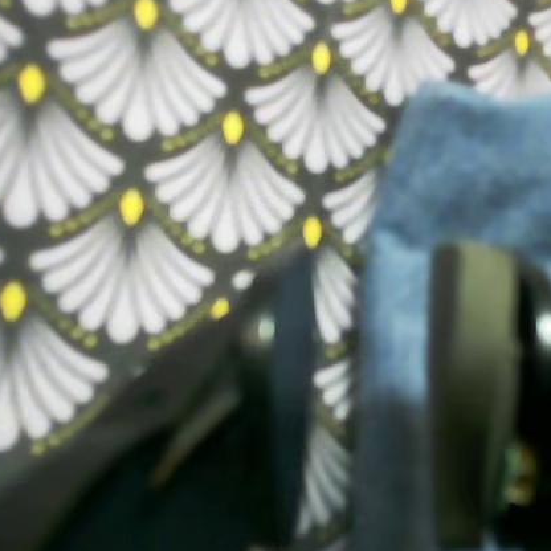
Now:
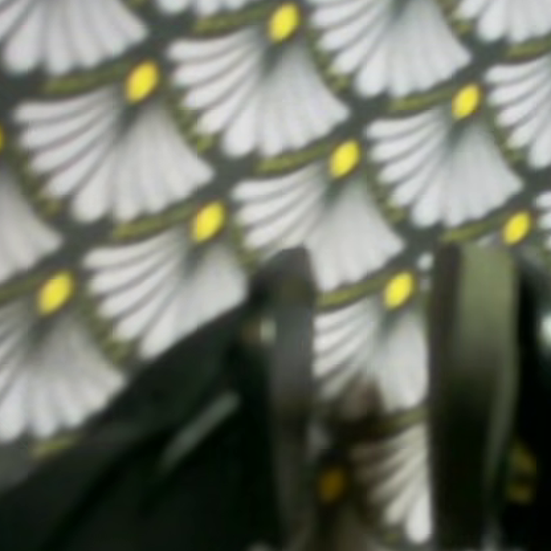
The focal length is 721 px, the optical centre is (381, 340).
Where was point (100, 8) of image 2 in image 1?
out of view
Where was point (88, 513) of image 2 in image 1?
on the gripper
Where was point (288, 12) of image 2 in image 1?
out of view
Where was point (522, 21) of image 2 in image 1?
out of view
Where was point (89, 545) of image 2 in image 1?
on the gripper
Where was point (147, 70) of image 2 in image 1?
out of view
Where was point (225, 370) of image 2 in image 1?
on the gripper
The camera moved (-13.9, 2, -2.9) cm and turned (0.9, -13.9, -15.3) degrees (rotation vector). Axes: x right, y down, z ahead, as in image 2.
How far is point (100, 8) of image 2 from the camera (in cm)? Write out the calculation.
Match in image 1: out of view, so can't triangulate
Depth ~ 12.5 cm
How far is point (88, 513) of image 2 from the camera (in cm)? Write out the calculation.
Match in image 1: it moves with the camera, so can't triangulate
Depth ~ 6.9 cm
